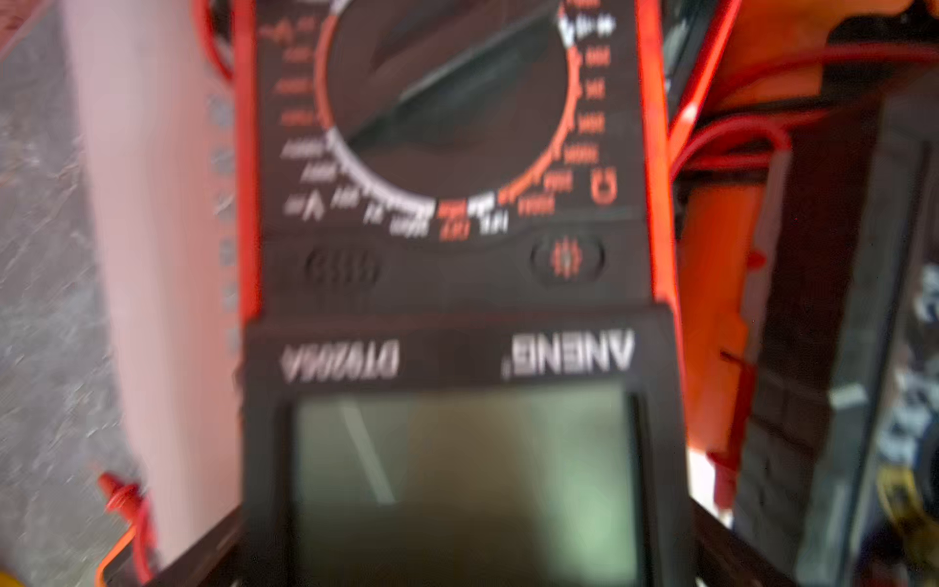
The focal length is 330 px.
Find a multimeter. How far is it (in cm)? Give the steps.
Location: (422, 108)
Edges: (242, 297), (674, 289)
Apparent size = sqrt((674 - 242)**2 + (297 - 289)**2) = 432 px
True size ~ 7.9 cm
Depth = focal length * true size / apparent size = 330 * 7.9 / 432 = 6.0 cm
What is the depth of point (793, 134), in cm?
8.8
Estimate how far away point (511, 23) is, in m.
0.060
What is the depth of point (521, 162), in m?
0.060
